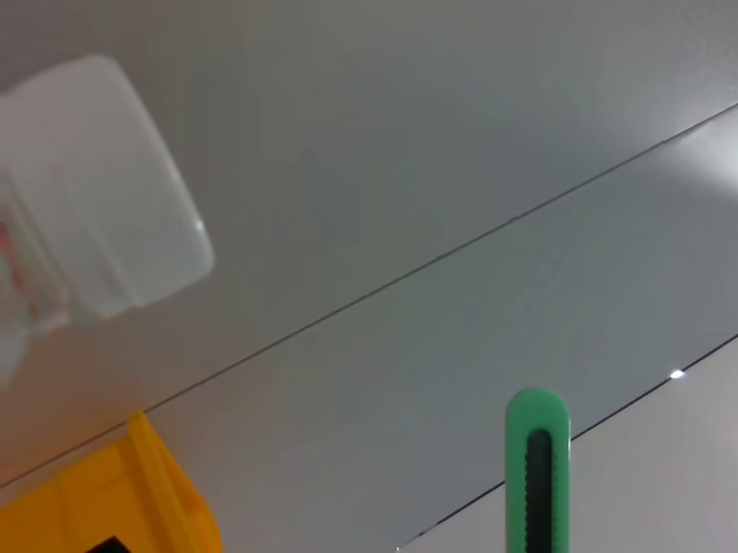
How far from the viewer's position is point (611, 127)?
0.56 m

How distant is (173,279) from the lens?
95 mm

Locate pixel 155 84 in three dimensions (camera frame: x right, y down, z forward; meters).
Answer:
(-0.104, -0.099, 0.358)

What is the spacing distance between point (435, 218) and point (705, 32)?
254mm

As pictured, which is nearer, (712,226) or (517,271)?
(517,271)

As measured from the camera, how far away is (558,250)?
621 millimetres

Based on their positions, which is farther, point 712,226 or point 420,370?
point 712,226

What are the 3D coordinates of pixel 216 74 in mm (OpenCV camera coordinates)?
(-76, -108, 370)

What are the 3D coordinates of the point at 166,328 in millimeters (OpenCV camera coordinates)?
(-125, 32, 455)

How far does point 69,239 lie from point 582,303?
0.66 metres

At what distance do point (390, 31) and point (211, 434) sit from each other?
0.32 m

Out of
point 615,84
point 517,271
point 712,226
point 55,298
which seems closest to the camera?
point 55,298

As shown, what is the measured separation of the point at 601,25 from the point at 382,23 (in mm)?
177

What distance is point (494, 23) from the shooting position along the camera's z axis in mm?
441

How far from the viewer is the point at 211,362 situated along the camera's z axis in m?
0.49

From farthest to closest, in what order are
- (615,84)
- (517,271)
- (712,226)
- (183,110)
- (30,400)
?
(712,226) → (517,271) → (615,84) → (30,400) → (183,110)

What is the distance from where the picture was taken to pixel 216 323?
472 millimetres

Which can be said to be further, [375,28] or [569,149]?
[569,149]

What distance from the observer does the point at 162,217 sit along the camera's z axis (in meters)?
0.09

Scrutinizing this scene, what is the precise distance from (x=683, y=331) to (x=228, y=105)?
2.168ft

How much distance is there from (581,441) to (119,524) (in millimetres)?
624

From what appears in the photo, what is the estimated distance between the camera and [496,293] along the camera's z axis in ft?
2.01

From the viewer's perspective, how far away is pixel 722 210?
28.23 inches
